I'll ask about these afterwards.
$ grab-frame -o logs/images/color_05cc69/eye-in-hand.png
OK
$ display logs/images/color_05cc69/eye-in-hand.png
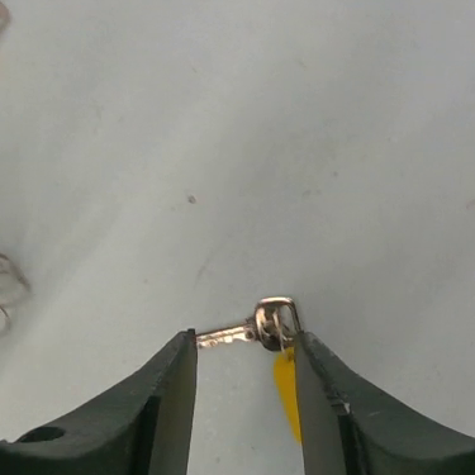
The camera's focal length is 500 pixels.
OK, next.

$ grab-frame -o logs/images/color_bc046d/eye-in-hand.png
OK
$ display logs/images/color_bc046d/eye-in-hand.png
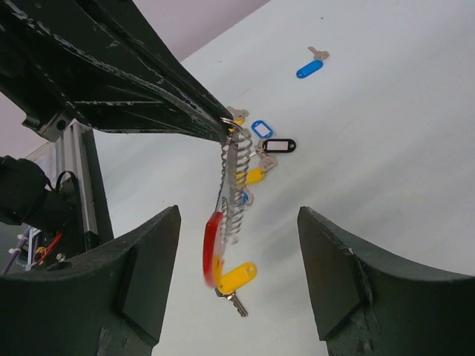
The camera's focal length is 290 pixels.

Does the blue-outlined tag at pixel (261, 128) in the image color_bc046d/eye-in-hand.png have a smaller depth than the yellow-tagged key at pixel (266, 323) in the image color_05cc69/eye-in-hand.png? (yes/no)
No.
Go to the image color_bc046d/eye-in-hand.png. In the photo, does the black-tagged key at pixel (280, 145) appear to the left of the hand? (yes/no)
No.
